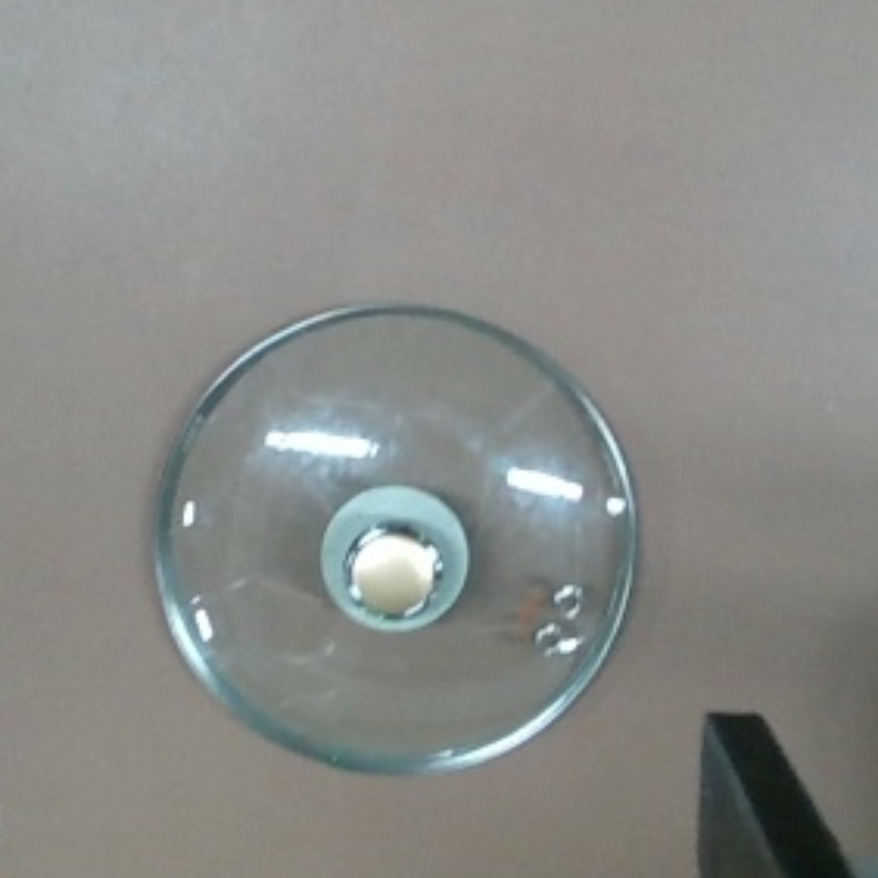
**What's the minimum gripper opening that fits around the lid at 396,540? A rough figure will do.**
10 inches.

